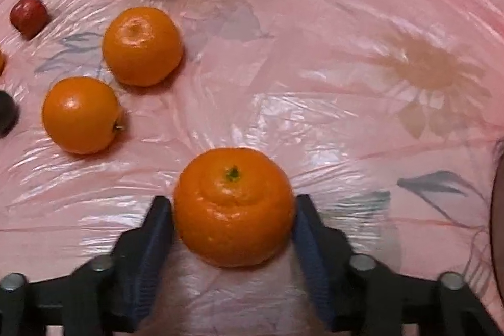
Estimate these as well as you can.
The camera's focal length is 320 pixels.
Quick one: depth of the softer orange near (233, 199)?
roughly 9.6 centimetres
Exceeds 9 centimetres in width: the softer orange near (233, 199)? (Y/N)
N
